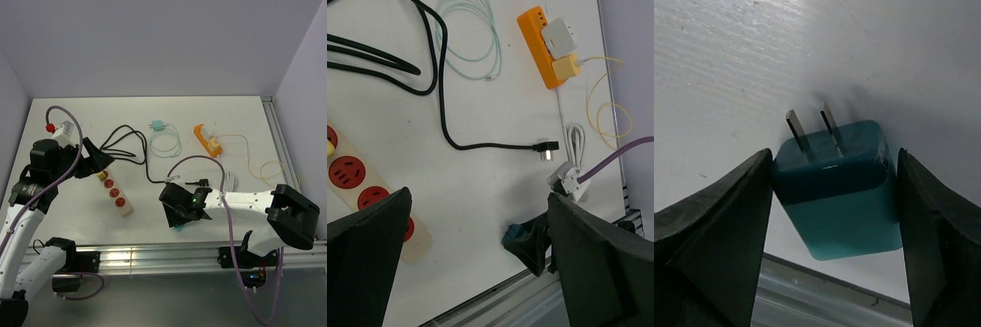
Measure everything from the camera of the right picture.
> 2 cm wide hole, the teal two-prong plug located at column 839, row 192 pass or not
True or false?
false
